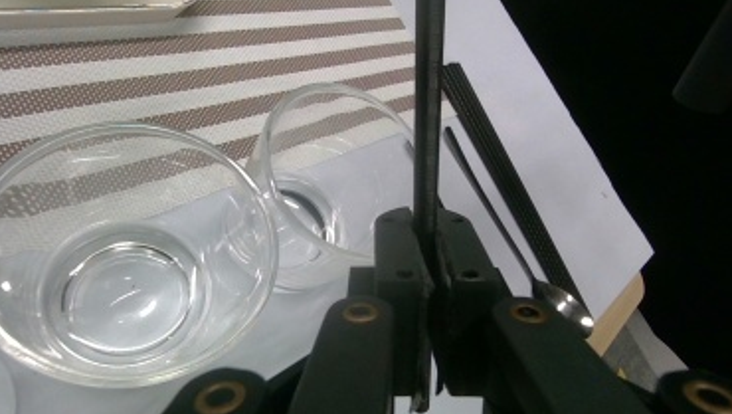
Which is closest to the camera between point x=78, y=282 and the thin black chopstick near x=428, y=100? The thin black chopstick near x=428, y=100.
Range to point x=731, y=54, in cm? 17.9 centimeters.
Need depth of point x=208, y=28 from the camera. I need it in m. 0.254 meters.
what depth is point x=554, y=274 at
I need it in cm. 33.2 centimeters.
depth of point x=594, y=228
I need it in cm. 39.1 centimeters.
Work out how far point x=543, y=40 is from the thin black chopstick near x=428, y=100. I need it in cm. 51.2 centimeters.
